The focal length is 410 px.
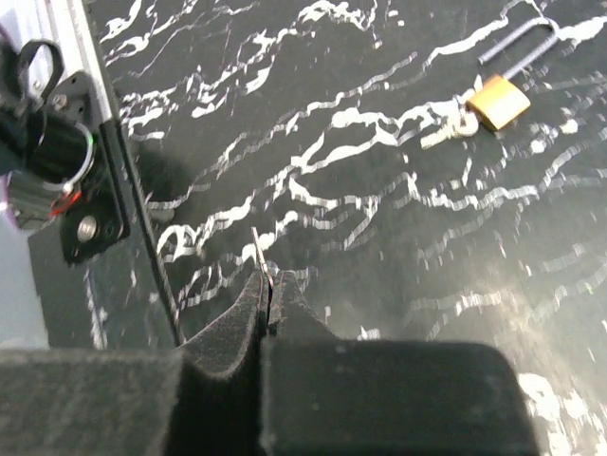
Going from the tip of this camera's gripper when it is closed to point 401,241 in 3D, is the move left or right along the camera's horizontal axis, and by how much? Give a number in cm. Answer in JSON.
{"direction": "right", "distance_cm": 7.7}

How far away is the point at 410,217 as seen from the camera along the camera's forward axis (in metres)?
0.28

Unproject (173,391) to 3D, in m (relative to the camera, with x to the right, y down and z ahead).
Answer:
(-0.011, 0.014, 0.034)

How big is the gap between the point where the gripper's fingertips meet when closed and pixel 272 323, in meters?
0.06

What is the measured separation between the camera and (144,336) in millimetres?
326

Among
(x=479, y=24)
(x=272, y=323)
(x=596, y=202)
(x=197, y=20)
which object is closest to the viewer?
(x=272, y=323)

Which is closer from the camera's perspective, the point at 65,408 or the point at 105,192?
the point at 65,408

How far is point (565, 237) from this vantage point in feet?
0.81

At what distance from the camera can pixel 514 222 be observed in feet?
0.84

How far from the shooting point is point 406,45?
0.31m

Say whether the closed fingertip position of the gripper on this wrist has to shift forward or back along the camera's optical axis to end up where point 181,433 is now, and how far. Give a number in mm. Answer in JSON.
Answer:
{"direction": "back", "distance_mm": 112}

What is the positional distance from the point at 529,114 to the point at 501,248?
91 millimetres

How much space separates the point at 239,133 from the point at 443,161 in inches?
6.42

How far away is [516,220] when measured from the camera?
257 millimetres

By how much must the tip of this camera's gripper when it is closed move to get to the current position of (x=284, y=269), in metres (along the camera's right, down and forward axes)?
(-0.003, 0.011, 0.151)

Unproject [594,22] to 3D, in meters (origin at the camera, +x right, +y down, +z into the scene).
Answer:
(0.189, -0.134, 0.271)

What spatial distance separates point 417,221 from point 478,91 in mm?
95

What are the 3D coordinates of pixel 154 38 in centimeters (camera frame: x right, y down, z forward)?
(-14.7, -18.7, 40.2)

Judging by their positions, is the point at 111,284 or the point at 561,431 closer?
the point at 561,431

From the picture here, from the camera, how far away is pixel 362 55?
1.052 feet

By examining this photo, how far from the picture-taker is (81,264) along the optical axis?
364mm

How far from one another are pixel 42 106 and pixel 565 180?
0.39m

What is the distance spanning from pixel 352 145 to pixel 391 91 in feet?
0.16

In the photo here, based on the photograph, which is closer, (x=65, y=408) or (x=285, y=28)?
(x=65, y=408)

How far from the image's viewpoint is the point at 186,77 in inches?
14.75

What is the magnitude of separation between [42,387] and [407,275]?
0.840 feet

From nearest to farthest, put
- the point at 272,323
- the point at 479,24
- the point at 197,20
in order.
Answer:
1. the point at 272,323
2. the point at 479,24
3. the point at 197,20
